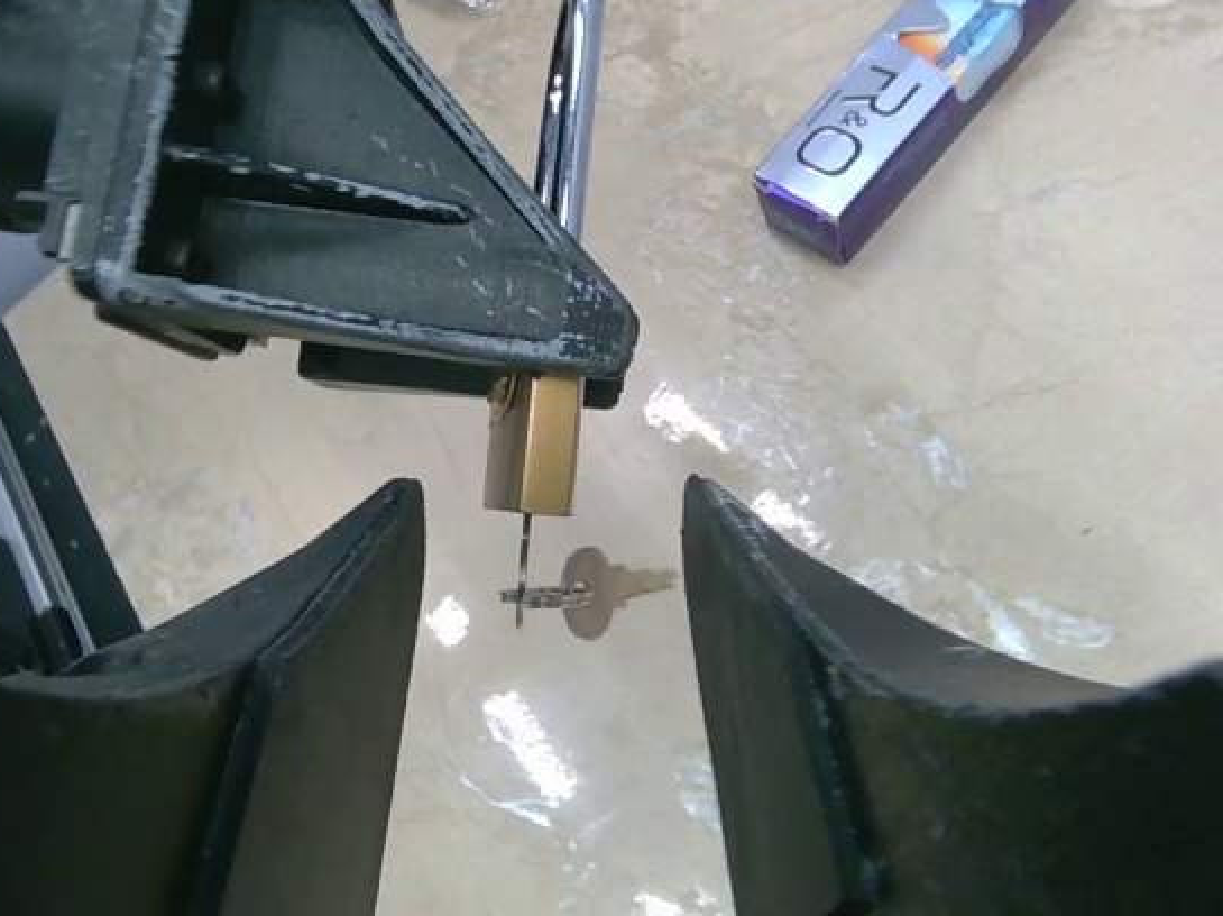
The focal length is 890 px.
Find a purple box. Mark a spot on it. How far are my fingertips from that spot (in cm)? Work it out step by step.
Where the fingertips would meet: pixel (550, 497), depth ≈ 14.9 cm
Purple box: pixel (903, 102), depth ≈ 38.6 cm
Ahead = object depth - fingertip depth = 38.6 - 14.9 = 23.7 cm
Right of the fingertips ≈ 15.3 cm
Down from the fingertips ≈ -14.5 cm
Distance = √(ahead² + right² + down²) = √(23.7² + 15.3² + (-14.5)²) = 31.7 cm
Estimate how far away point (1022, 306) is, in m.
0.376
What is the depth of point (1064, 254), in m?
0.378
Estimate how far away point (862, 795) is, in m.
0.060
